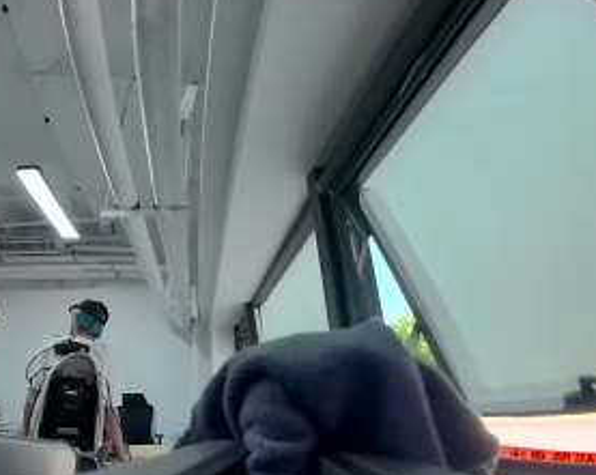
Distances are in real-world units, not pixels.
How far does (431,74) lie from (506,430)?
0.868 metres

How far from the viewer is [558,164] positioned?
518mm

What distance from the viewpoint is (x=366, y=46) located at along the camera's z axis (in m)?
0.715

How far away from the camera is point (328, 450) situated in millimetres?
87

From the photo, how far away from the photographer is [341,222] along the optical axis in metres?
0.983

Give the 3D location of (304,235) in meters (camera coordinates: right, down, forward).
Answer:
(0.029, -0.010, 1.462)

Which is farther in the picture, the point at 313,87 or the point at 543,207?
the point at 313,87

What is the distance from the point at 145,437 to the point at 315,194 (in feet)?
12.553

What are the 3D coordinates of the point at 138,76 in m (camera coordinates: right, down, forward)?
(-0.483, -0.510, 0.912)

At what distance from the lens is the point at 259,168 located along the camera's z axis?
1083 millimetres

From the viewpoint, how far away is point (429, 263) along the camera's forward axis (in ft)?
2.830

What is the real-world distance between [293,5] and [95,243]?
4.153m

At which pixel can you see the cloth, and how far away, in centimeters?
(328, 400), 9.0 centimeters

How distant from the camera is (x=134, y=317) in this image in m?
3.908

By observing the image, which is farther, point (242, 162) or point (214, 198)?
point (214, 198)

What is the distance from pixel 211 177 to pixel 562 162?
3.628 feet

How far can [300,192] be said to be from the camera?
4.049 ft

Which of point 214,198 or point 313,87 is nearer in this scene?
point 313,87
